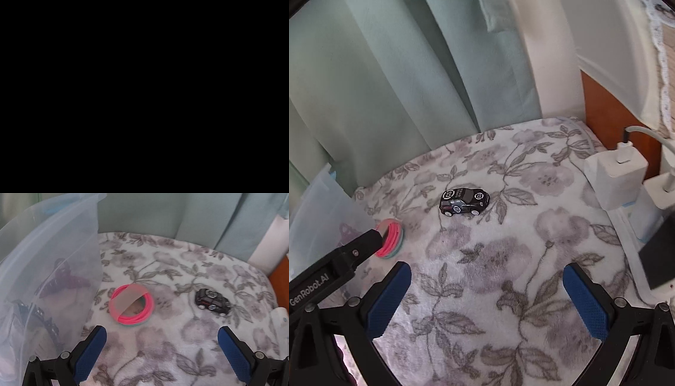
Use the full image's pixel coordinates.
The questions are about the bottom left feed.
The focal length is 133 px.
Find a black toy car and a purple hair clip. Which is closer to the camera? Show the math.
Black toy car: pixel (212, 301), depth ≈ 20.9 cm
Purple hair clip: pixel (63, 281), depth ≈ 10.6 cm
Depths: 10.6 < 20.9
Closer to the camera: purple hair clip
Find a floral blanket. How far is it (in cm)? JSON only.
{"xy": [161, 356], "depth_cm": 16.6}
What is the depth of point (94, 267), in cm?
18.5
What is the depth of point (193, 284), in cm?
25.4
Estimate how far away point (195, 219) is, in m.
0.257
